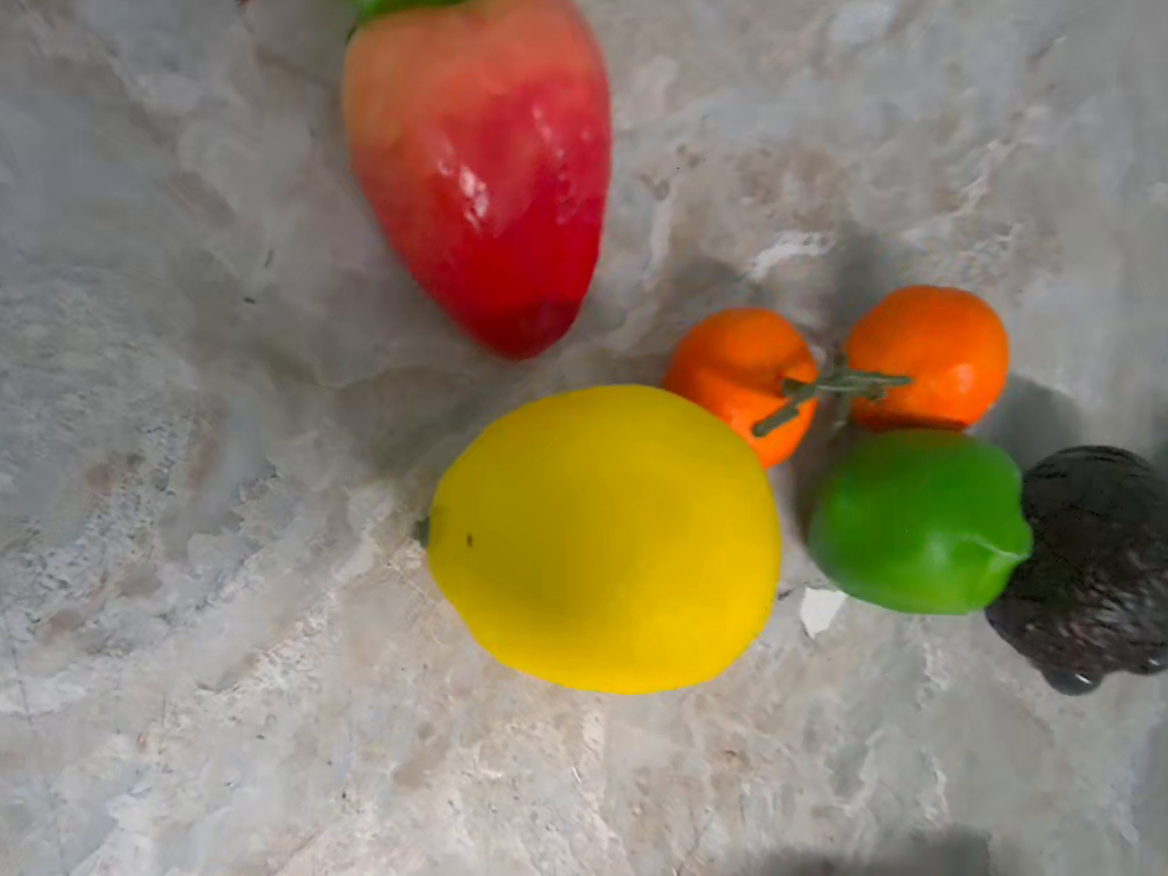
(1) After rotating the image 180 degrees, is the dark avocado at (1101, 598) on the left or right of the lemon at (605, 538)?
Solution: left
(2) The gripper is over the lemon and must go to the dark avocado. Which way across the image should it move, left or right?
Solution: right
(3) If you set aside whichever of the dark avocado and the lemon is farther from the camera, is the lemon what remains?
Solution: yes
